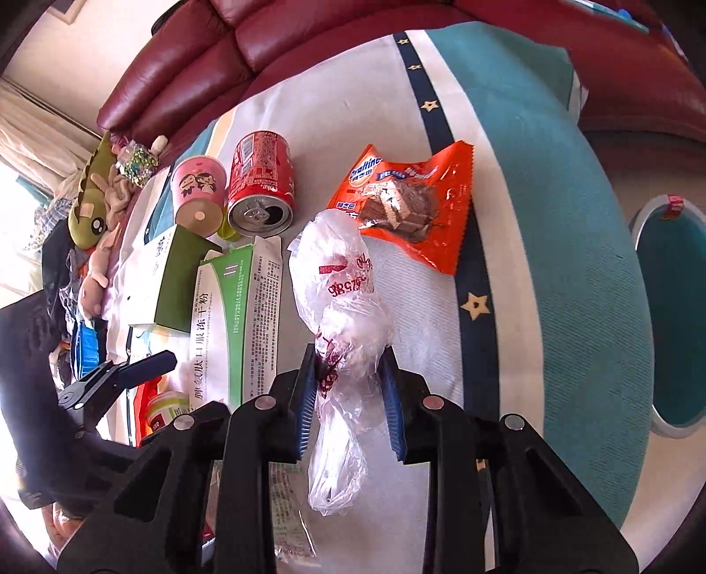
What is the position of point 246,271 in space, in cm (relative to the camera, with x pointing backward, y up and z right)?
(-18.9, 1.0, -7.5)

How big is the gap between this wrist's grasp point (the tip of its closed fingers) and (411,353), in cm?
4.1

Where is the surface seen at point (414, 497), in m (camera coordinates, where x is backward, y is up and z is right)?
(-0.121, -0.126, 0.039)

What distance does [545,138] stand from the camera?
0.461 feet

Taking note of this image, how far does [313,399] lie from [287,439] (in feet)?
0.121

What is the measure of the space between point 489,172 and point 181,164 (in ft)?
1.029

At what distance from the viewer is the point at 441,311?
0.150 m

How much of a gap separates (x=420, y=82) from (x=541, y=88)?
12.3cm

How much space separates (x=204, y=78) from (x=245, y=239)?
36.92 inches

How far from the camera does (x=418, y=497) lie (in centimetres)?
12.0

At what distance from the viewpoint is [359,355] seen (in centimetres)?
9.9

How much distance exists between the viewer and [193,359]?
191 mm

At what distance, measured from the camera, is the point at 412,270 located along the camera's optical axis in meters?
0.165

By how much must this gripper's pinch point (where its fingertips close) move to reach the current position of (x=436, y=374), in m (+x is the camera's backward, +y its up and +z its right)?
(-0.011, -0.014, 0.047)

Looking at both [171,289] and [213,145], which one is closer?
[171,289]

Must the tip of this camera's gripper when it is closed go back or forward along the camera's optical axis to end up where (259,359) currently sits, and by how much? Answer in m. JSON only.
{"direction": "forward", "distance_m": 0.048}

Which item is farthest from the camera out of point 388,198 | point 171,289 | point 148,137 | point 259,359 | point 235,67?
point 148,137

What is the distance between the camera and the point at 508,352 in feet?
0.410

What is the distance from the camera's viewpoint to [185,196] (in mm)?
221

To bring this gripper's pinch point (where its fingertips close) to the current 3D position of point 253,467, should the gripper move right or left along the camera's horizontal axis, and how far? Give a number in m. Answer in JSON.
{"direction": "left", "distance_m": 0.024}

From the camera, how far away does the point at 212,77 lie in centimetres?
67.6

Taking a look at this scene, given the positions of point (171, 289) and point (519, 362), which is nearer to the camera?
point (519, 362)

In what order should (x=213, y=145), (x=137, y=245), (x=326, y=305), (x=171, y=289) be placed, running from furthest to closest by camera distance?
(x=137, y=245)
(x=213, y=145)
(x=171, y=289)
(x=326, y=305)

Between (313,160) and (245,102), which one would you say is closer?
(313,160)

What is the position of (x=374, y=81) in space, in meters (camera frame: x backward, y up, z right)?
(-0.246, 0.232, 0.029)

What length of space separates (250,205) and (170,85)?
3.603 feet

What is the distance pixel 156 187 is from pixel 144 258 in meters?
0.480
